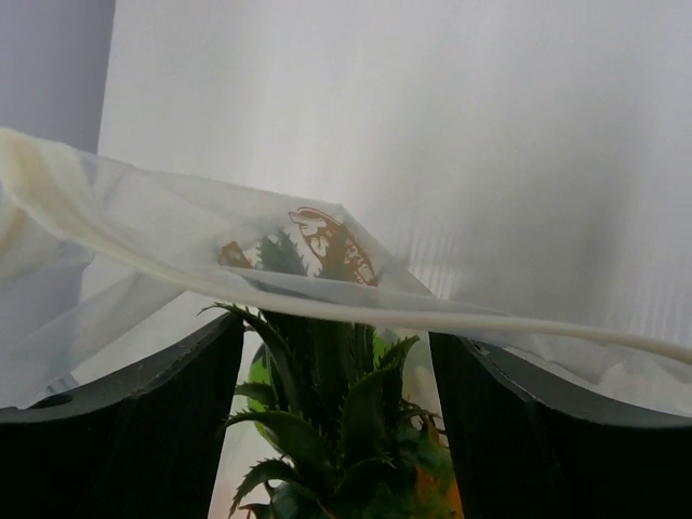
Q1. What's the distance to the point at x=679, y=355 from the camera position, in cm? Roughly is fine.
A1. around 17cm

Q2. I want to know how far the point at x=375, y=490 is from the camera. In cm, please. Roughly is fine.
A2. around 16cm

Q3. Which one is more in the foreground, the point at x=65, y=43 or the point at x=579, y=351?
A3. the point at x=579, y=351

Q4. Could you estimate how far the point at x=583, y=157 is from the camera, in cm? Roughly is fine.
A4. around 20cm

